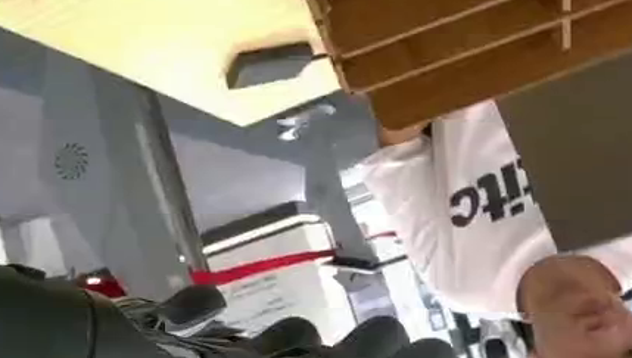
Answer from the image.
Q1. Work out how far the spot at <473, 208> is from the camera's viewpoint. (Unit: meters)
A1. 1.019

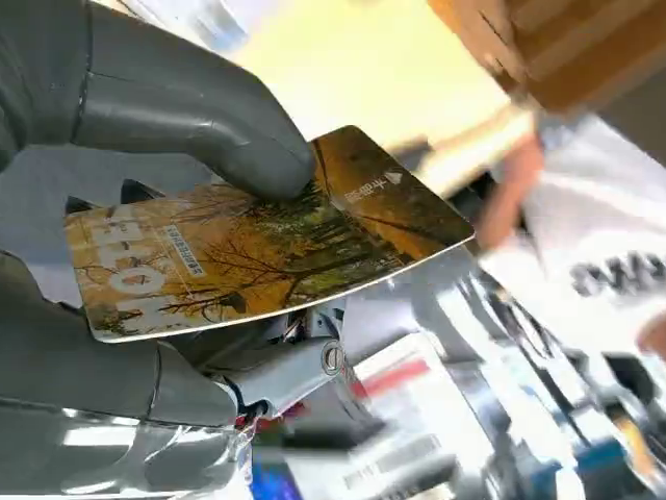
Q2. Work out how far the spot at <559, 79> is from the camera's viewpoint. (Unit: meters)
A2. 0.241

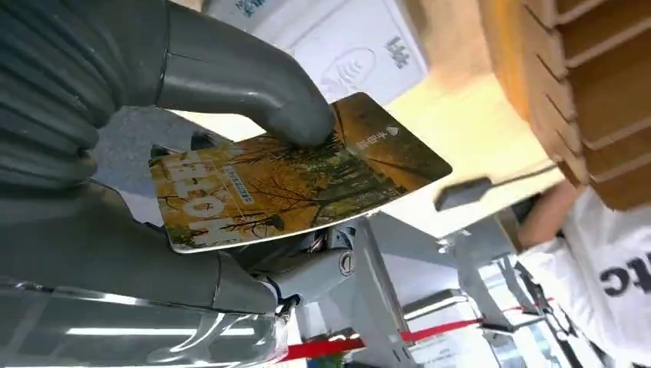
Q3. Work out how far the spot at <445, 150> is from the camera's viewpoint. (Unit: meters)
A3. 0.370

